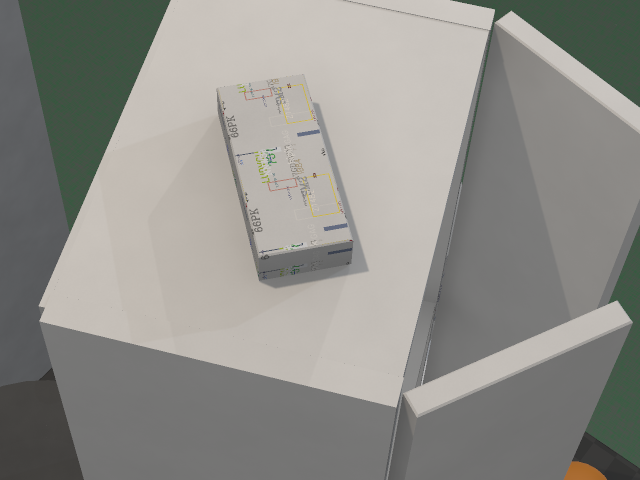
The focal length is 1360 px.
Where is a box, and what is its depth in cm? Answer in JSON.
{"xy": [283, 177], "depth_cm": 67.3}
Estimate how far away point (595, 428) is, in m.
2.179
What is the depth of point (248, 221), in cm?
66.4
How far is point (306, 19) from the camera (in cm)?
76.1
